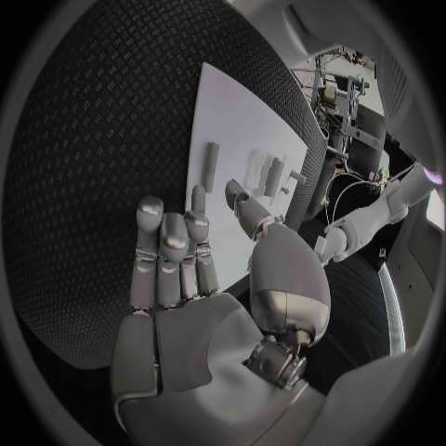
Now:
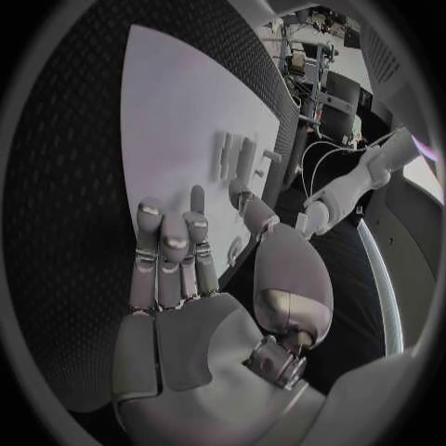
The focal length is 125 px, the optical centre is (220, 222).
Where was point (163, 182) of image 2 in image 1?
[212, 175]
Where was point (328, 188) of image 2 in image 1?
[348, 217]
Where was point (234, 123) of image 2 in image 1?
[267, 144]
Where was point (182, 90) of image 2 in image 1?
[233, 114]
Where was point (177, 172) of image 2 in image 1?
[222, 171]
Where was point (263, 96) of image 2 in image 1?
[292, 125]
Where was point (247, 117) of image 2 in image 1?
[278, 141]
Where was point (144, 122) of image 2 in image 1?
[207, 129]
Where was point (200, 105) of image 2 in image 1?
[244, 126]
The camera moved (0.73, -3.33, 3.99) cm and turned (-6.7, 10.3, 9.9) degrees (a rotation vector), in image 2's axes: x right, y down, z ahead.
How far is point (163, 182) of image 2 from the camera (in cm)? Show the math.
Same point in image 1: (212, 175)
Lens distortion: too large to triangulate
Depth ~ 11.7 cm
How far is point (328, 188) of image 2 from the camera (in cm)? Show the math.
Same point in image 1: (348, 217)
Lens distortion: too large to triangulate
Depth ~ 33.3 cm
